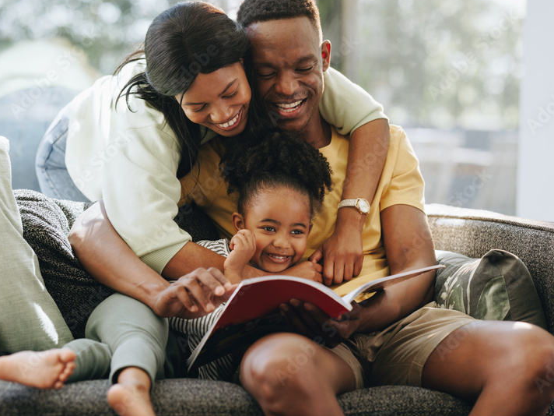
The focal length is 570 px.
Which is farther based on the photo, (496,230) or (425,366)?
(496,230)

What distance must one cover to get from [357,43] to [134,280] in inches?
63.9

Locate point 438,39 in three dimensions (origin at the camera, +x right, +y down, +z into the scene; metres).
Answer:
(0.93, -0.97, 3.32)

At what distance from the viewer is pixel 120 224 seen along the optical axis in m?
1.20

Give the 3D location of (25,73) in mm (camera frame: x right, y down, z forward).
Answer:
(-938, -500, 2096)

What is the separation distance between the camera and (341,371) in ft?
3.42

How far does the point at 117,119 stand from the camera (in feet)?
4.40

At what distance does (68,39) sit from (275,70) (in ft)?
4.23

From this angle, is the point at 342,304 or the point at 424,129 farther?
the point at 424,129

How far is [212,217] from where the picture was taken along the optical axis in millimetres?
1491

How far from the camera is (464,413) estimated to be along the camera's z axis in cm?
102

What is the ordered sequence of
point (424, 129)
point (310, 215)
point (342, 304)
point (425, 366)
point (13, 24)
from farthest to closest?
point (424, 129) → point (13, 24) → point (310, 215) → point (425, 366) → point (342, 304)

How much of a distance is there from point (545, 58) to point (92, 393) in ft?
8.43

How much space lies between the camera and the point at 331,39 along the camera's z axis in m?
2.31

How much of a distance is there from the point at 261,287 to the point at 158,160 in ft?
1.59

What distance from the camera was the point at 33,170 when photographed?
2.00 metres

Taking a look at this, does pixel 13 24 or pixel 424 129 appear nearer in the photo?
pixel 13 24

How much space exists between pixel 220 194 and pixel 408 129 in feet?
6.98

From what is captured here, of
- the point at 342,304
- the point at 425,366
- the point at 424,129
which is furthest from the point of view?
the point at 424,129

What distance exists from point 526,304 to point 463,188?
2213mm

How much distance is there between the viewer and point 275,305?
3.28 ft

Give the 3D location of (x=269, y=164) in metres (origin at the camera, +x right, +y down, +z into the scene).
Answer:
(-0.02, -0.10, 1.31)

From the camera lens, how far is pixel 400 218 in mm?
1374
